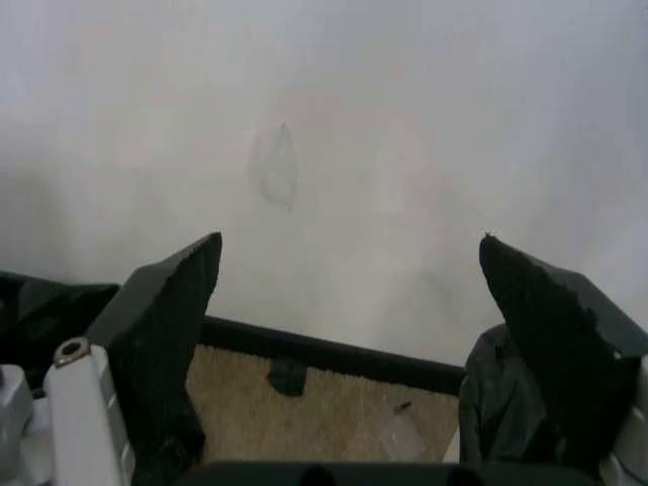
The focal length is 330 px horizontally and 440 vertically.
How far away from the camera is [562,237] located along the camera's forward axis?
446 mm

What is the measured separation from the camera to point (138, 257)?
1.632 ft

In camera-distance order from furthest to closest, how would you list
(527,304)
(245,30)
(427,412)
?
1. (427,412)
2. (245,30)
3. (527,304)

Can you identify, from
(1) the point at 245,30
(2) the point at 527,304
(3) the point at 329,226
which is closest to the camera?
(2) the point at 527,304

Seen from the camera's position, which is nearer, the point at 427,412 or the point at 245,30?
the point at 245,30

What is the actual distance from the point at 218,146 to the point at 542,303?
388 mm

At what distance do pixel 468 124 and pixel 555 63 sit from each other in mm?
96

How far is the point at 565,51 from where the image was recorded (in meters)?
0.346

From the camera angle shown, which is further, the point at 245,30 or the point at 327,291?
the point at 327,291

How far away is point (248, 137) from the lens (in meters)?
0.406

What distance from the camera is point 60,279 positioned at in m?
0.527

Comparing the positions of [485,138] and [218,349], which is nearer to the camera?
[485,138]

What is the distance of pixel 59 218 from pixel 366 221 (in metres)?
0.445

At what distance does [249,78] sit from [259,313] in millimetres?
279

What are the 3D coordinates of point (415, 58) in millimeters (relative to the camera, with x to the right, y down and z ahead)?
(102, -155, 357)

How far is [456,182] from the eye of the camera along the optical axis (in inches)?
16.47

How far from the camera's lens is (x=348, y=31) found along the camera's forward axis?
0.349 metres

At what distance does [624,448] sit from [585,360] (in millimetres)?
15

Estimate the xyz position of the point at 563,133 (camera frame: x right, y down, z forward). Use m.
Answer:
(0.285, -0.101, 0.384)

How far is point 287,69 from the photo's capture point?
368 millimetres

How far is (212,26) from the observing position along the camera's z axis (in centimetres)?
35.3

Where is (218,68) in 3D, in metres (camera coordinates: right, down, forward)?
(-0.119, -0.153, 0.372)

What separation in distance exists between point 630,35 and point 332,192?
33.8 cm
